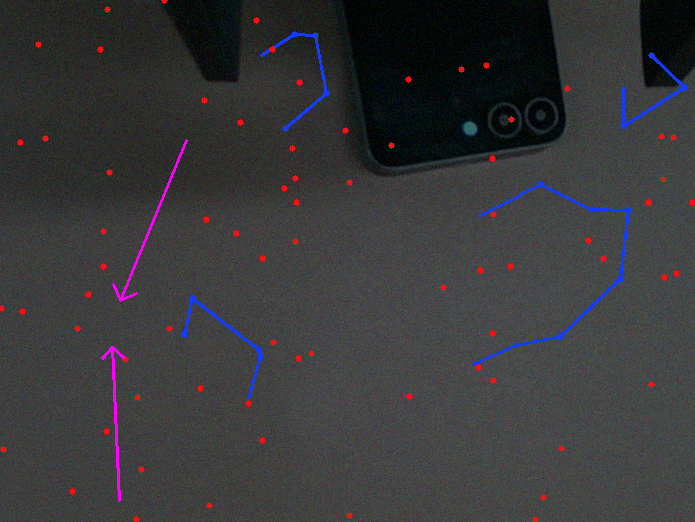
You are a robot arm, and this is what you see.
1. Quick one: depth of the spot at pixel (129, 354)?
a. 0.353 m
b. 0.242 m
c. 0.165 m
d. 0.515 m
b
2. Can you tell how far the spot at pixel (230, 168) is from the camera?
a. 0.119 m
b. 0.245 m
b
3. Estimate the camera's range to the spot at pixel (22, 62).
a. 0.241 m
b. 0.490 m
a
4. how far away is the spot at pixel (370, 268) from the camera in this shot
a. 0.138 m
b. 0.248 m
b
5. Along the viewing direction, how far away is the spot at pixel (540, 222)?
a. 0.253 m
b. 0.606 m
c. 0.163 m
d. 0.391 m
a
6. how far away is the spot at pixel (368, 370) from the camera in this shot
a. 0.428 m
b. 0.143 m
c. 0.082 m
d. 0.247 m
d
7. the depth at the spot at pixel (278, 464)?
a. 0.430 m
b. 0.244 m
b
